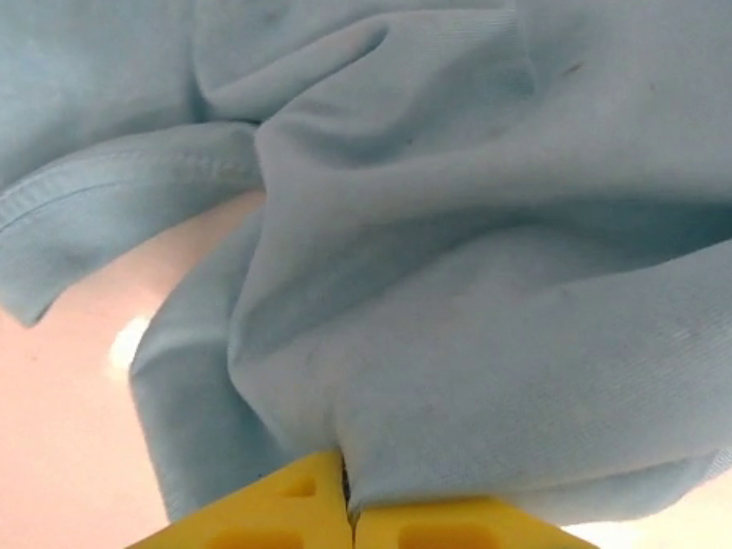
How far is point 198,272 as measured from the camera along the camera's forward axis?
158 mm

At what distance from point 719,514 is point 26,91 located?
22.9 centimetres

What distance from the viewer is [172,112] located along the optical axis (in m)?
0.157

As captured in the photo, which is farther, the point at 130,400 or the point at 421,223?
the point at 130,400

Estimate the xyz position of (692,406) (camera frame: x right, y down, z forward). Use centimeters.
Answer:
(4.3, 1.7, 8.5)

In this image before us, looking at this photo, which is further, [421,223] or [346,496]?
[421,223]

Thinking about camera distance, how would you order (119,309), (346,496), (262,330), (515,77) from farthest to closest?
(119,309), (515,77), (262,330), (346,496)

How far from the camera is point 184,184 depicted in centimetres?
15.9

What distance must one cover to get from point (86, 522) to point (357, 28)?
0.543ft

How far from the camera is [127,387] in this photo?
0.185 metres

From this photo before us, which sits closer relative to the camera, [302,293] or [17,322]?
[302,293]

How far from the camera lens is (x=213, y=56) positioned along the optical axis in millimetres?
152

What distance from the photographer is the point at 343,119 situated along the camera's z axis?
14.6 centimetres

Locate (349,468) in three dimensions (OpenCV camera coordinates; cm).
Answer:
(-0.2, 2.5, 8.2)

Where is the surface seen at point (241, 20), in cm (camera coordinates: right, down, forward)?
(-3.0, -6.2, 15.1)

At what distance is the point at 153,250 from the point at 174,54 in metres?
0.054

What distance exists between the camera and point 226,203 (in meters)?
0.170

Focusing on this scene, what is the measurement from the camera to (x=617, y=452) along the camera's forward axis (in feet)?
0.277

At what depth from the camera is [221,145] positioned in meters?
0.154

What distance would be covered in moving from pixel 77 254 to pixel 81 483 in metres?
0.074

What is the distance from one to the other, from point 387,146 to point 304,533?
96 millimetres

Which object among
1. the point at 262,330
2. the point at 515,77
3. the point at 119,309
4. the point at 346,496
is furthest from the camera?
the point at 119,309

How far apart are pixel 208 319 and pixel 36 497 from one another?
94mm
